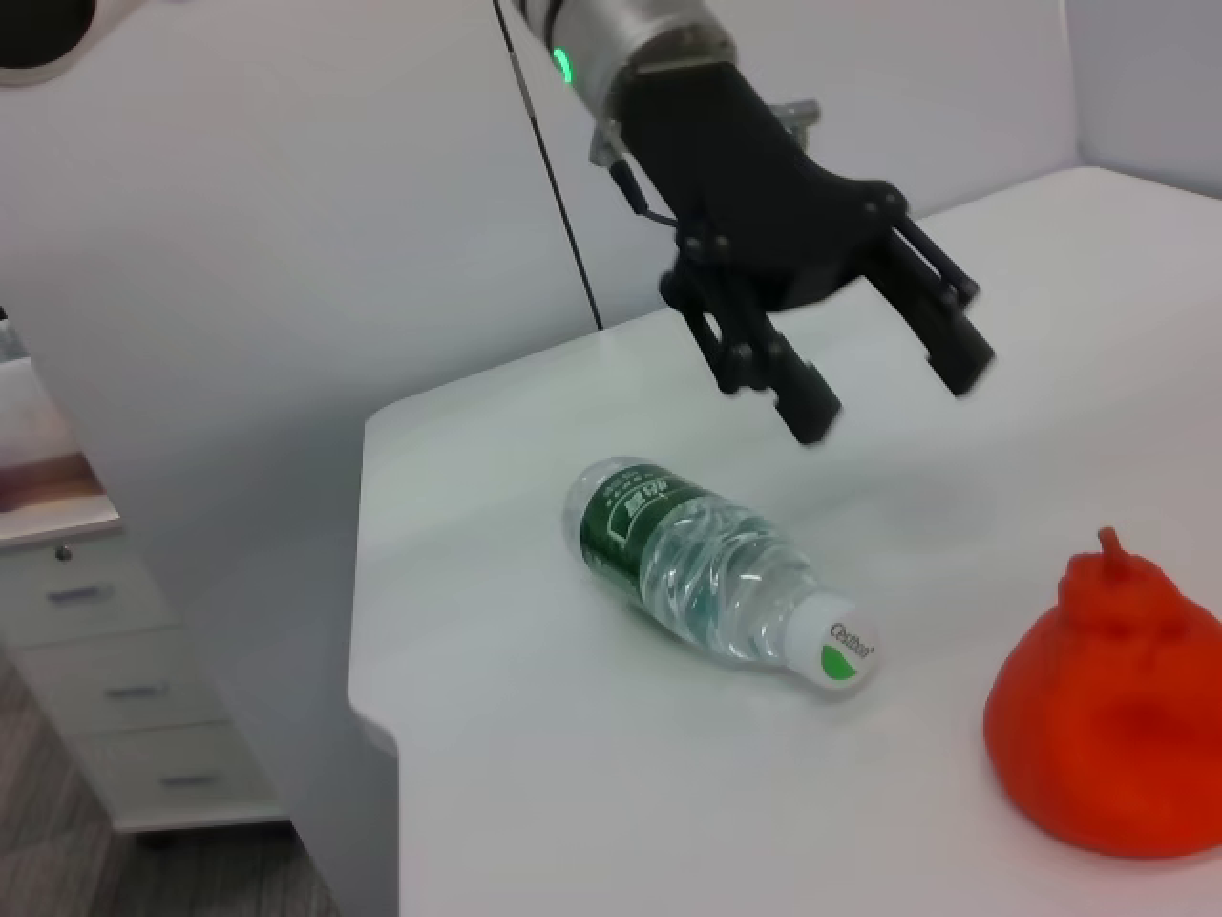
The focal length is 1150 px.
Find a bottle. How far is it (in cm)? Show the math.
Location: (716, 575)
Opposite edges: (677, 639), (764, 518)
Apparent size = √((764 - 677)² + (639 - 518)²) = 149 px
Physical size ≈ 6.1 cm
Distance = focal length × physical size / apparent size = 1150 × 6.1 / 149 = 47.1 cm
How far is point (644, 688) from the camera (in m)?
0.474
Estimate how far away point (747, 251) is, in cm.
41.1
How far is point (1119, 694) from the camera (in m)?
0.333
